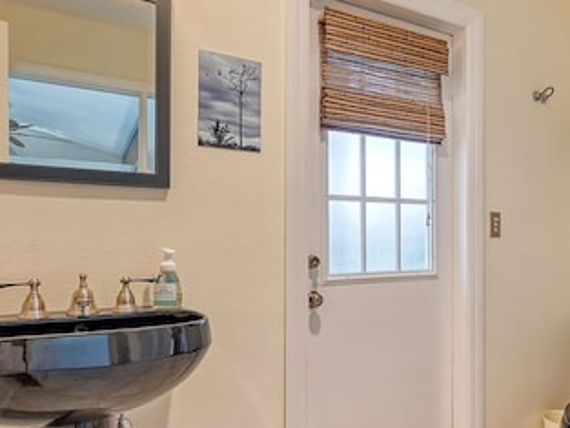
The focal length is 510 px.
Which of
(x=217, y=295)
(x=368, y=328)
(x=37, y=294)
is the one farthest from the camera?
(x=368, y=328)

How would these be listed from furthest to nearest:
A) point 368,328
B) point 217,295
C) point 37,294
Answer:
point 368,328 > point 217,295 > point 37,294

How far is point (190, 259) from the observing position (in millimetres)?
1598

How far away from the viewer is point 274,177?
172 cm

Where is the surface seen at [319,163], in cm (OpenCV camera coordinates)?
(14, -19, 194)

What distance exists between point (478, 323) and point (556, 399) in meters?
0.68

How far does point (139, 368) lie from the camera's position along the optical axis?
1061 mm

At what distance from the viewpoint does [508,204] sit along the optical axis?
2197mm

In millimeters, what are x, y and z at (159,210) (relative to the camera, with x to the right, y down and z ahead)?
(-353, -7, 1570)

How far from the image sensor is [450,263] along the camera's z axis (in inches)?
84.8

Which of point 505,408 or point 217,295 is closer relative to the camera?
point 217,295

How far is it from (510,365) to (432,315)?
0.46 meters

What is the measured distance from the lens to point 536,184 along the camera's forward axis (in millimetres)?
2275

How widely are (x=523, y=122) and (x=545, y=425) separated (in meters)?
1.43

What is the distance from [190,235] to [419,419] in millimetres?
1262

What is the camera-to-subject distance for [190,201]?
1608mm

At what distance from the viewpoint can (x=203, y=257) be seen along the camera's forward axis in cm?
161

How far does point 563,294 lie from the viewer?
2.33 metres

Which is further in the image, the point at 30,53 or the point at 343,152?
the point at 343,152

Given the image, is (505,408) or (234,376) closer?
(234,376)

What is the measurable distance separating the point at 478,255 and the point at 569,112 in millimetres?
953

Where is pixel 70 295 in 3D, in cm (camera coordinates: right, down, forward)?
(-56, 22, 146)

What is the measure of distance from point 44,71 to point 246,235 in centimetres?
69
